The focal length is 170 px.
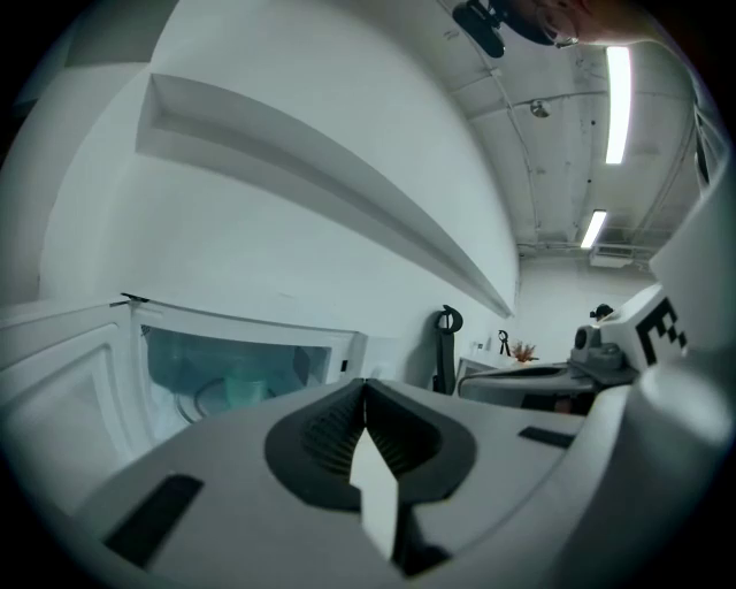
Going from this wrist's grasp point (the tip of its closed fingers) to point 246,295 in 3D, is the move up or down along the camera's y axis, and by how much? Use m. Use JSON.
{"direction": "up", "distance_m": 0.052}

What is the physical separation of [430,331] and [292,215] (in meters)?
0.94

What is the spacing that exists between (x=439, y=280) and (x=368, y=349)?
0.89 metres

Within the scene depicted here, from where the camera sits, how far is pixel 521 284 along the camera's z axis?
320.1 centimetres

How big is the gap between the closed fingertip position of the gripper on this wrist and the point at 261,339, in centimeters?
17.7

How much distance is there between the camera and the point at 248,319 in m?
0.19

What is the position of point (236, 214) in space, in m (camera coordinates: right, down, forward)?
(-0.347, -0.211, 0.368)

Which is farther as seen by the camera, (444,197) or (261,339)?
(444,197)

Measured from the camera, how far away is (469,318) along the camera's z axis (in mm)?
1462

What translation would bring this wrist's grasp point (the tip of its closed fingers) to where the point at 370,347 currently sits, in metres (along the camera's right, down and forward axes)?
(-0.003, 0.038, 0.179)

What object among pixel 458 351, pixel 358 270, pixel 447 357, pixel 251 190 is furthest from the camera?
pixel 458 351

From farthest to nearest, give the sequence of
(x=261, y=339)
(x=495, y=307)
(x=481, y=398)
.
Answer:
1. (x=495, y=307)
2. (x=261, y=339)
3. (x=481, y=398)

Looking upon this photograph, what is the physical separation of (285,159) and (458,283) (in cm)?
127.6

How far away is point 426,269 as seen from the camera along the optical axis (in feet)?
3.03

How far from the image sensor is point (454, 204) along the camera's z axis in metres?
0.81

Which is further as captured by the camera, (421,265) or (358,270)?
(421,265)

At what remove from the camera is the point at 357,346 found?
296 millimetres

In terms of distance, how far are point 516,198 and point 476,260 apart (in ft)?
6.84

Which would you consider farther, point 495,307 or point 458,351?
point 495,307

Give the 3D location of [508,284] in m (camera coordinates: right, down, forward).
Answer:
(2.094, -0.146, 2.165)

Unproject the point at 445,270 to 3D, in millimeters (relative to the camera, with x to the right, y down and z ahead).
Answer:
(510, -155, 1079)

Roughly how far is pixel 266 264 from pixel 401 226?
1.977 feet

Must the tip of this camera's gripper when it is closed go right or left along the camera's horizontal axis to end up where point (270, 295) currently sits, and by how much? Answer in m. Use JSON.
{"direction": "left", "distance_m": 0.282}

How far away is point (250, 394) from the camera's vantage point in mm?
225

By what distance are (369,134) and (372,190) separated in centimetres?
19.0

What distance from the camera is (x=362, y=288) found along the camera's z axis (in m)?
0.66

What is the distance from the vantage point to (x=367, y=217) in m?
0.64
